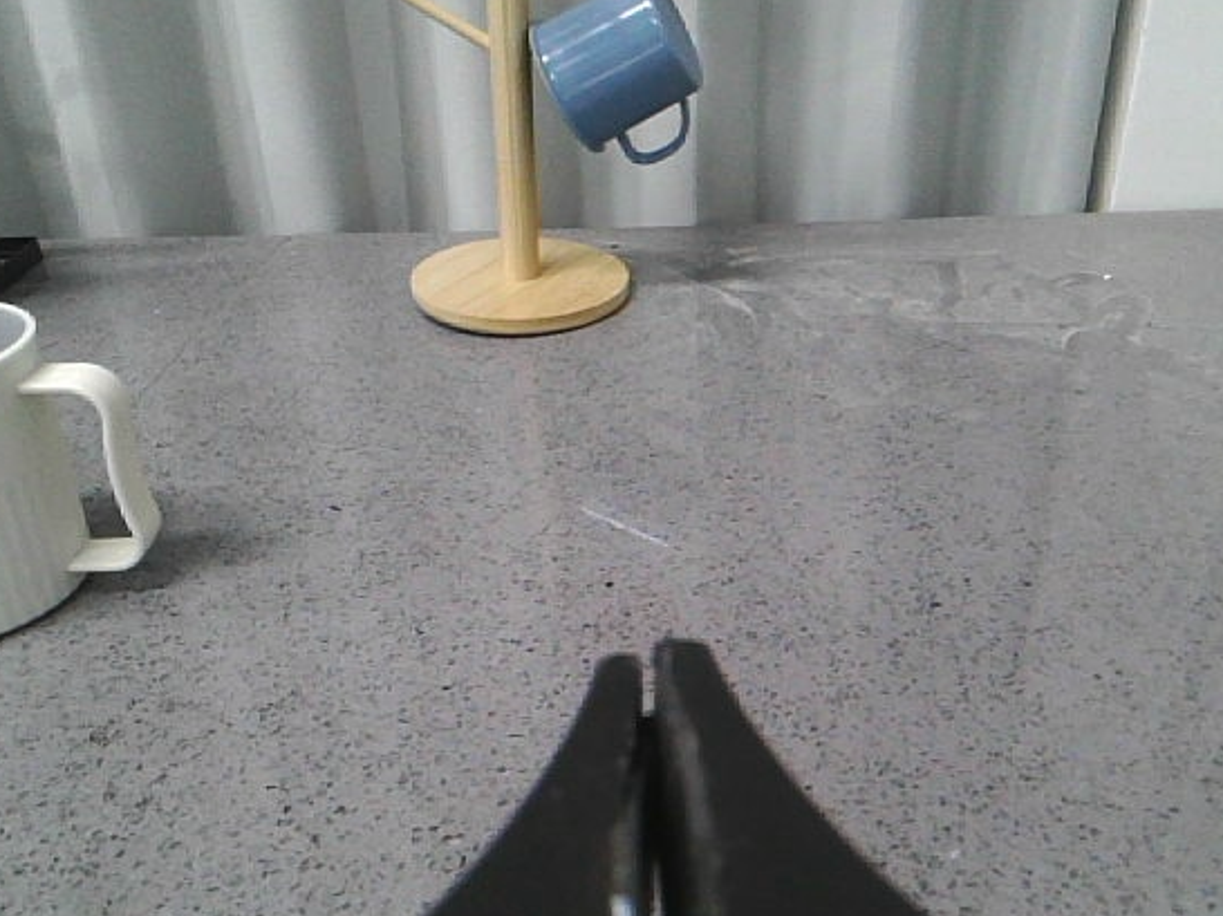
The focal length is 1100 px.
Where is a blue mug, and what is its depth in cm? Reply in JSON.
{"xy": [617, 57], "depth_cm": 54.0}
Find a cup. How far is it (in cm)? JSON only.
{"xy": [14, 549], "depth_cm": 36.6}
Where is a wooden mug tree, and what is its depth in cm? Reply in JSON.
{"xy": [523, 281], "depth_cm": 63.2}
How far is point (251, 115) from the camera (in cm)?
73.3
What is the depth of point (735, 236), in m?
0.741
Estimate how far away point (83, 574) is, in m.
0.396
